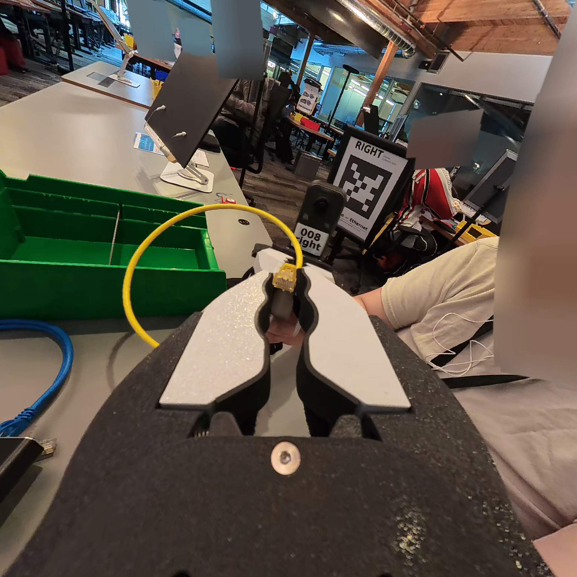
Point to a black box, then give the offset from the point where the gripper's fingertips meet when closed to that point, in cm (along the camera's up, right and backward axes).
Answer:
[15, 453], offset (-13.2, -20.4, -3.8)

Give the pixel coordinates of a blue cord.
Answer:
[67, 359]

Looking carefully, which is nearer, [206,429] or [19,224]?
[206,429]

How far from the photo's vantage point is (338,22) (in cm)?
491.3

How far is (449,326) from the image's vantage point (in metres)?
0.396

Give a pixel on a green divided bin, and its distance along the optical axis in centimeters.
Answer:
(93, 281), 28.2 centimeters

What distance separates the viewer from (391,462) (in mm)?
49

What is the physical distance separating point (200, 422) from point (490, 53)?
724.5 centimetres

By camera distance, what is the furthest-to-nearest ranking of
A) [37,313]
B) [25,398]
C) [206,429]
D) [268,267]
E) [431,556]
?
[37,313] → [25,398] → [268,267] → [206,429] → [431,556]

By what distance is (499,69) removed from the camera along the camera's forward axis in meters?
4.377

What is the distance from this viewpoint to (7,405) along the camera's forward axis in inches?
9.23

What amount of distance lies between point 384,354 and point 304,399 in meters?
0.029

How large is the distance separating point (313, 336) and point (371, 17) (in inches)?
273.34

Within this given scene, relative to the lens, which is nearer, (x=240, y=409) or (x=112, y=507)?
(x=112, y=507)

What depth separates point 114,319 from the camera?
0.340 m

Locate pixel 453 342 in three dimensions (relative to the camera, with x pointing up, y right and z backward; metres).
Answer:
(-0.086, 0.265, -0.387)

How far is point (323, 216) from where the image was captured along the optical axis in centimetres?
27.2

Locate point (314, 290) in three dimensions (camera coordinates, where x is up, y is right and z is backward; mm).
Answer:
(-1, 12, -108)

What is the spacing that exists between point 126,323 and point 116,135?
3.308ft

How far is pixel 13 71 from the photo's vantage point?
3.177 meters
